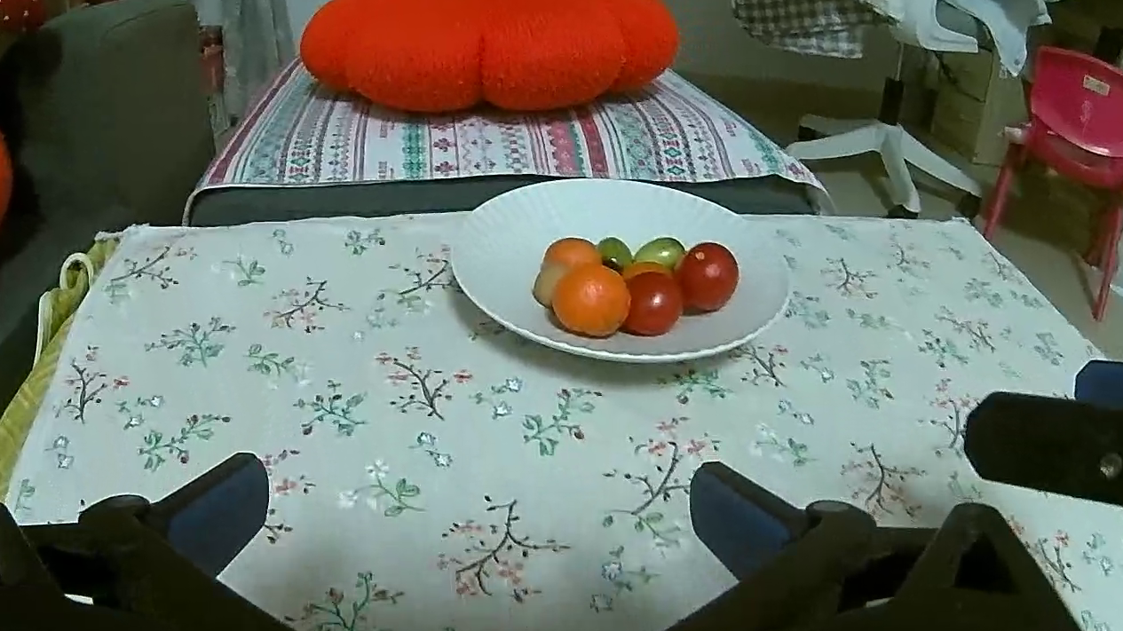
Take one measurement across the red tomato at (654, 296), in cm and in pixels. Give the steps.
Actual size ≈ 4.1 cm
Opposite edges: (649, 336), (658, 267)
Size in the image = sqrt((658 - 649)^2 + (336 - 267)^2) = 70 px
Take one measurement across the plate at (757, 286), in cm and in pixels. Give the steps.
Actual size ≈ 20.9 cm
Opposite edges: (450, 252), (790, 290)
Size in the image = sqrt((790 - 450)^2 + (290 - 252)^2) = 342 px
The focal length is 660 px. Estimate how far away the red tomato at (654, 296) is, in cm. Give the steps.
Distance from the camera = focal length * actual size / size in the image = 660 * 4.1 / 70 = 38.7 cm
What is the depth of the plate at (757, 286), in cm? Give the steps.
Distance from the camera = focal length * actual size / size in the image = 660 * 20.9 / 342 = 40.3 cm
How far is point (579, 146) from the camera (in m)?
0.538
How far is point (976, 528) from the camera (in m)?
0.071
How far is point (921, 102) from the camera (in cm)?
184.5
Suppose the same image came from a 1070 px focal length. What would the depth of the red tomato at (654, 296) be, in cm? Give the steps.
Distance from the camera = focal length * actual size / size in the image = 1070 * 4.1 / 70 = 62.7 cm
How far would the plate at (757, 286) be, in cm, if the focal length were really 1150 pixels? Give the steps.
Distance from the camera = focal length * actual size / size in the image = 1150 * 20.9 / 342 = 70.3 cm
